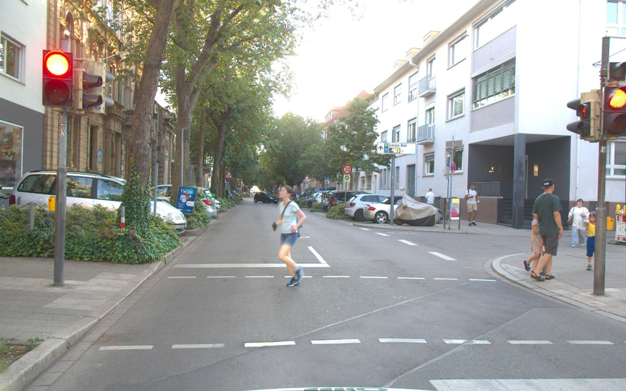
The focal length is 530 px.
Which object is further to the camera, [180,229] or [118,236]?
[180,229]

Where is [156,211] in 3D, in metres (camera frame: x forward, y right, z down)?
(13.25, -4.07, 0.46)

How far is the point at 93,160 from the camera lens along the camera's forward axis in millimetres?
28117

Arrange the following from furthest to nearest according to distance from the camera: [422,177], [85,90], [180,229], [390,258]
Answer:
1. [422,177]
2. [180,229]
3. [390,258]
4. [85,90]

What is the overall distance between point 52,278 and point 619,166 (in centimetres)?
2398

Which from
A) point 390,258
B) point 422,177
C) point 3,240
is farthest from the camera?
point 422,177

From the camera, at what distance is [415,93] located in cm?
3891

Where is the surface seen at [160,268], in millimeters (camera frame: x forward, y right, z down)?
(9906, -2963, 1365)

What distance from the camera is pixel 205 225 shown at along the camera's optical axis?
1873cm

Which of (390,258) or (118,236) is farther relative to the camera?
(390,258)

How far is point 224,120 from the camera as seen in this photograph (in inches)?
1410

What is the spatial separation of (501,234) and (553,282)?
10.6 m

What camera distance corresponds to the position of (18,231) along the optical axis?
10.1 metres

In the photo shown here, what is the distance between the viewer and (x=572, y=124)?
29.5 ft

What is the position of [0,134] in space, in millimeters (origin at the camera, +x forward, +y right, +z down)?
(17357, -10463, -1833)

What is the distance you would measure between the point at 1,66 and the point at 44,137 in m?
4.10

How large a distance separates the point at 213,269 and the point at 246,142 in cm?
3827

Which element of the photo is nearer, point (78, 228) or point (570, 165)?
point (78, 228)

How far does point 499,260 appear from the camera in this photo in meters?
11.8

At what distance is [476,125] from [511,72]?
13.3 feet

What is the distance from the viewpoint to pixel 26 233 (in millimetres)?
9794

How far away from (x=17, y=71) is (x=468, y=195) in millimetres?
19210

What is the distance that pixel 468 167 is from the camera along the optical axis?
94.1 ft
